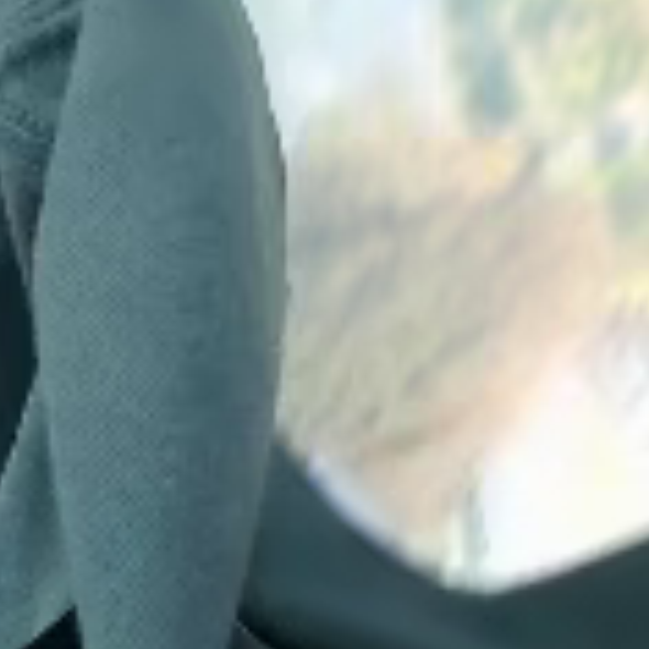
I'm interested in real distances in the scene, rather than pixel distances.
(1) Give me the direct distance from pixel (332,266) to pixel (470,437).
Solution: Approximately 14.2 centimetres
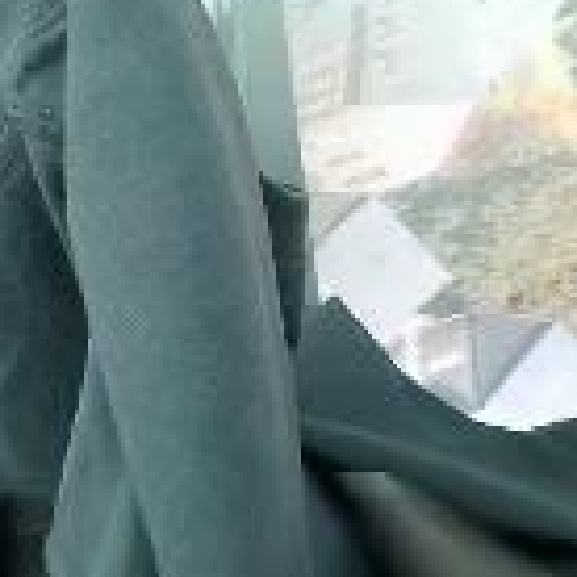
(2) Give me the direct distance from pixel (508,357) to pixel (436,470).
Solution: Approximately 8.4 centimetres
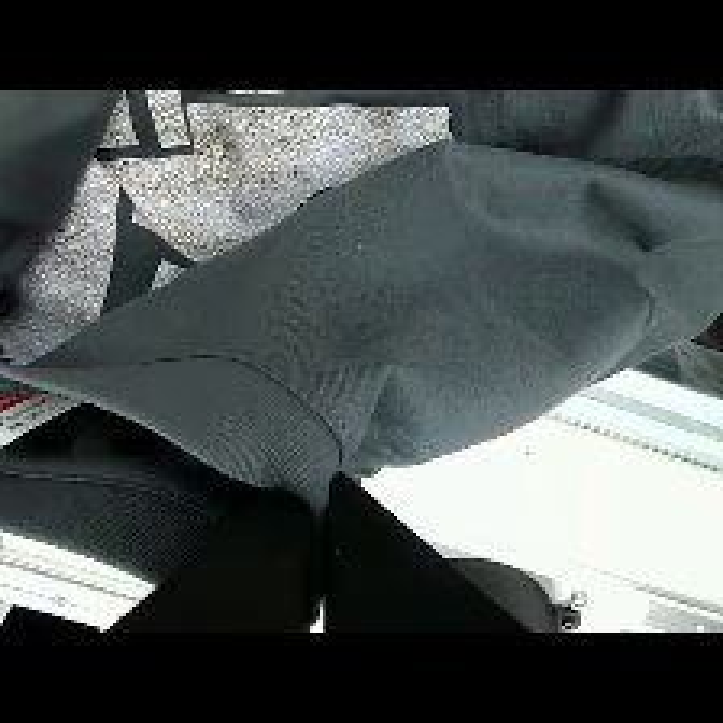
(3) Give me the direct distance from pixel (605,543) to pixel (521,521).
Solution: Approximately 5.0 centimetres
